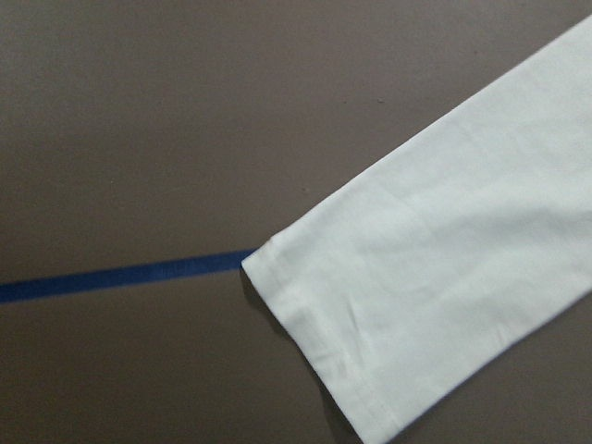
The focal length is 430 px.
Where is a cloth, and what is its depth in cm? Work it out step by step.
Location: (455, 245)
Edges: (412, 139), (543, 322)
Size in pixels = √((543 - 412)² + (322 - 139)²) = 225 px
Physical size ≈ 11.5 cm
Distance = focal length × physical size / size in pixels = 430 × 11.5 / 225 = 22.0 cm
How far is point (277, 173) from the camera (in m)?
0.222
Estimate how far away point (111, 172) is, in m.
0.218
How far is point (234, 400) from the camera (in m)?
0.210
